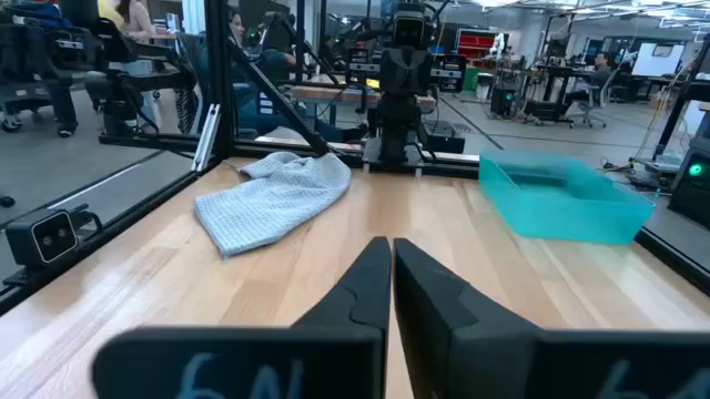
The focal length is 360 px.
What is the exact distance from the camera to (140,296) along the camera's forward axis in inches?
13.48

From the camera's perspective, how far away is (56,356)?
27.5 centimetres

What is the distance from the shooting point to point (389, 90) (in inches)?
22.19

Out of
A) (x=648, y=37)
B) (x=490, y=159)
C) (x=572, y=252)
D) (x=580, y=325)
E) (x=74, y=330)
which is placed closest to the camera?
(x=74, y=330)

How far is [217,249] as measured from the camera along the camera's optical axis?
429 millimetres

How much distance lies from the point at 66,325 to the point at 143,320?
0.198 feet

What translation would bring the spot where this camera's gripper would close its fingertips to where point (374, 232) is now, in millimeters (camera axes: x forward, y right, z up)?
(392, 15, -26)

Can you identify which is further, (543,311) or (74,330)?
(543,311)

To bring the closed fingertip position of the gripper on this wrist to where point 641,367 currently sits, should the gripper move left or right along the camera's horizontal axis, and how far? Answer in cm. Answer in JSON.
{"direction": "right", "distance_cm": 1.9}

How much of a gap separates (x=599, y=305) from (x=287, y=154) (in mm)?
561

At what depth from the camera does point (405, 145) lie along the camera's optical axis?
0.751 metres

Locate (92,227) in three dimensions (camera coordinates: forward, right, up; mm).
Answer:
(440, -321, -34)

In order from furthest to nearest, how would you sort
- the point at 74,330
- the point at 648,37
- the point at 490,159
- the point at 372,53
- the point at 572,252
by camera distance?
the point at 648,37 → the point at 490,159 → the point at 372,53 → the point at 572,252 → the point at 74,330

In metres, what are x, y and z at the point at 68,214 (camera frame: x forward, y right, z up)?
(0.380, -0.304, -0.016)

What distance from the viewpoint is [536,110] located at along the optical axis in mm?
4309

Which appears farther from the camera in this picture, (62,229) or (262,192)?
(262,192)

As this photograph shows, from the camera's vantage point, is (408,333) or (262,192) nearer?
(408,333)

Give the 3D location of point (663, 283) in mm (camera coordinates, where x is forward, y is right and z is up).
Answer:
(430, 369, -100)

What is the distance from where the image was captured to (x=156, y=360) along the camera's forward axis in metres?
0.037

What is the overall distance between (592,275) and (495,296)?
5.83 inches

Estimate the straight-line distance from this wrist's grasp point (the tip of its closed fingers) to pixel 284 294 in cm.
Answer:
27.6

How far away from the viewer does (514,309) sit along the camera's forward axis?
367mm

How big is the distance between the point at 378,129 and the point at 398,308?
0.692 metres

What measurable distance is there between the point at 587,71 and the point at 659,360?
5.258 metres

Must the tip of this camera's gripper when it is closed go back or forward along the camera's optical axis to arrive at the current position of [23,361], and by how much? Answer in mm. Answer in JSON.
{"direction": "forward", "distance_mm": 159}

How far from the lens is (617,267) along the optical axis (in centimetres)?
45.6

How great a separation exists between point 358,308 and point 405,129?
694 mm
